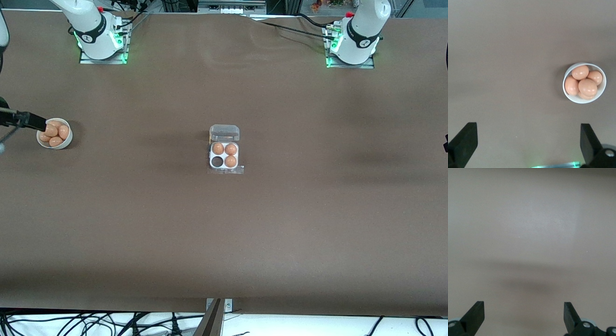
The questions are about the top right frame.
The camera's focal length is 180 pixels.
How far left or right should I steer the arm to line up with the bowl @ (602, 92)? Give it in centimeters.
The horizontal offset in the image from the tool tip to the bowl @ (602, 92) is 18.1 cm to the right.
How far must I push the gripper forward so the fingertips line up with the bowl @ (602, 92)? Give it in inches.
Along the gripper's pointing direction, the bowl @ (602, 92) lies ahead of the fingertips by 12.6 in.
